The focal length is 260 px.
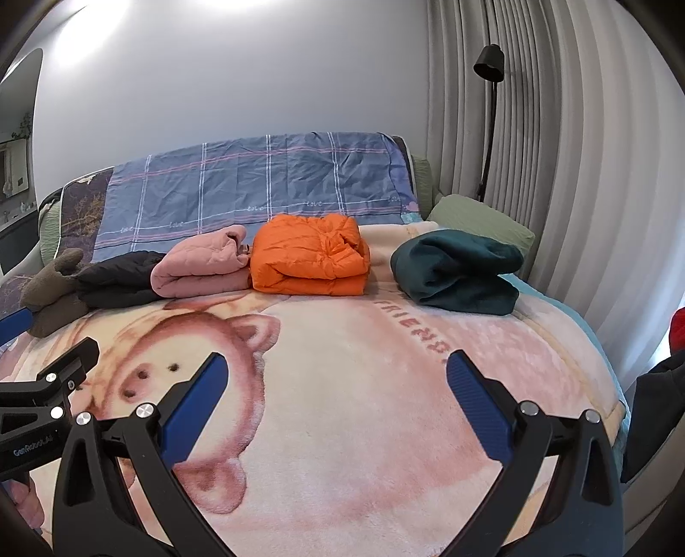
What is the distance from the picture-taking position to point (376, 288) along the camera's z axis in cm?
54.0

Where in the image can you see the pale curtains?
(561, 173)

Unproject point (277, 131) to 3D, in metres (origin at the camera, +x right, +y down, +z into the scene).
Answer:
(-0.316, -0.734, 1.166)

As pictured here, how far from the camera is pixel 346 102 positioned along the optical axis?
3.945ft

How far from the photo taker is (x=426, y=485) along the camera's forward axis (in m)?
0.176

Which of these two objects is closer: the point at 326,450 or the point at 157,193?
the point at 326,450

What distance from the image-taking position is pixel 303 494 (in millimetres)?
169

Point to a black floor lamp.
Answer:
(490, 64)

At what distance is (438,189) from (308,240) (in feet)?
3.871

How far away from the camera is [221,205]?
100.5cm

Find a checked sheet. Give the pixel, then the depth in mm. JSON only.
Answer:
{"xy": [257, 180], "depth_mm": 1051}

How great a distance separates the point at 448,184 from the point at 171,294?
1.424 m

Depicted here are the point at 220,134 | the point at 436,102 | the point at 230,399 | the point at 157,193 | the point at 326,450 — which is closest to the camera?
the point at 326,450

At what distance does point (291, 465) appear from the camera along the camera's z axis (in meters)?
0.195

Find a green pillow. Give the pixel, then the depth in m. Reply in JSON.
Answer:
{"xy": [480, 219], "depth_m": 0.903}

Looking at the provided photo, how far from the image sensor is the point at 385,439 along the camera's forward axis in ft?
0.722

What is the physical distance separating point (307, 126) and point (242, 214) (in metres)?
0.597

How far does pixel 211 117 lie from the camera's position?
103.4 cm

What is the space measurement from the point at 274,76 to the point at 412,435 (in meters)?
1.504

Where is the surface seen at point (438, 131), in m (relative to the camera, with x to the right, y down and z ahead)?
(0.588, -0.863, 1.321)

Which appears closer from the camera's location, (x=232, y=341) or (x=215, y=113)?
(x=232, y=341)
